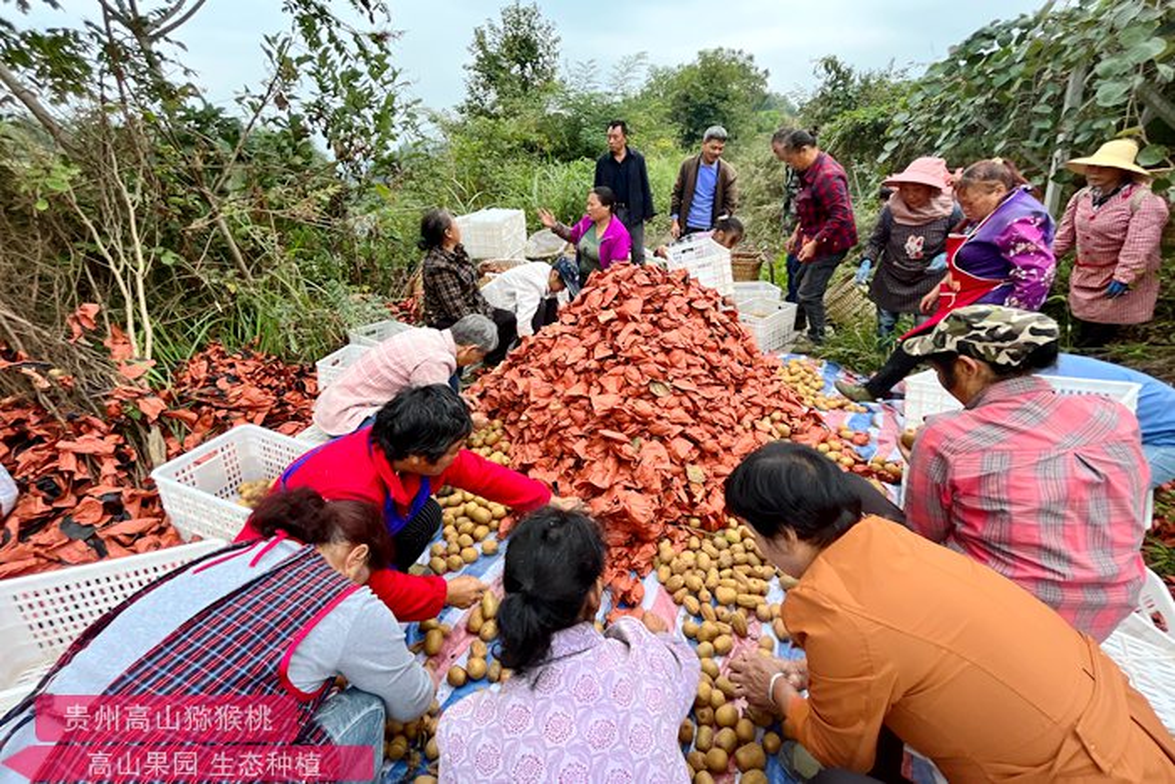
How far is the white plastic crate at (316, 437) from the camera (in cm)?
292.8
